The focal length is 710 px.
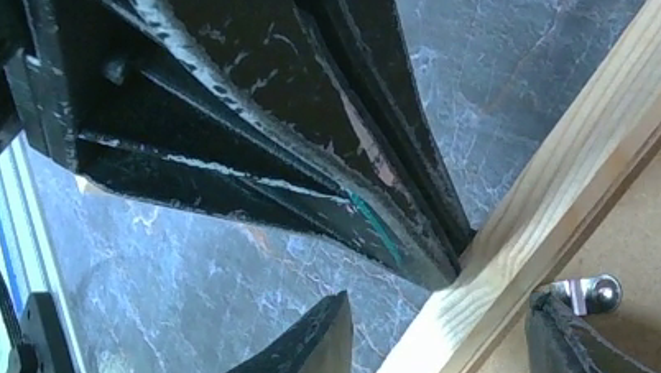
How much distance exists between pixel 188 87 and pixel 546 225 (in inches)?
2.84

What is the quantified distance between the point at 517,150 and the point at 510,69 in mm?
20

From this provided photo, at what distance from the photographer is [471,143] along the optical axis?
0.183 meters

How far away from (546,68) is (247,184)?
7.5 cm

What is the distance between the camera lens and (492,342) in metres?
0.156

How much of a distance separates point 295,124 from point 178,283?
22.2 cm

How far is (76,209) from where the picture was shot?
0.425 metres

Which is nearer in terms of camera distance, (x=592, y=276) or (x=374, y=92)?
(x=374, y=92)

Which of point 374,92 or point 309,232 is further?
point 309,232

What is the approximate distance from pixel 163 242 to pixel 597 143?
23.8 centimetres

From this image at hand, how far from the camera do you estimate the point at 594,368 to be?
0.305 ft

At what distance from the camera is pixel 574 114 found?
0.440ft

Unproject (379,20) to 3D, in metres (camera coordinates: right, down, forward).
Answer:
(0.008, -0.026, 0.116)

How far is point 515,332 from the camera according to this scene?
15.3 cm

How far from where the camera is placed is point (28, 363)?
0.432 metres

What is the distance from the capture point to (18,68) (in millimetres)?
111

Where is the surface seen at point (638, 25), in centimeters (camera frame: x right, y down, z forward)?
(5.6, -3.0, 12.4)

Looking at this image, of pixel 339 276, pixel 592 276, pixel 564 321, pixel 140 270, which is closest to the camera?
pixel 564 321

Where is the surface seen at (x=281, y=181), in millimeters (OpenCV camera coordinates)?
(-8, -1, 133)

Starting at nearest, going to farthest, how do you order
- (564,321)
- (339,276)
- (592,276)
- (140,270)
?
1. (564,321)
2. (592,276)
3. (339,276)
4. (140,270)

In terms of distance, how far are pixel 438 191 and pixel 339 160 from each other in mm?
29

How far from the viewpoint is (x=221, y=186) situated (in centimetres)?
15.2

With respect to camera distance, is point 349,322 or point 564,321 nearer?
point 564,321
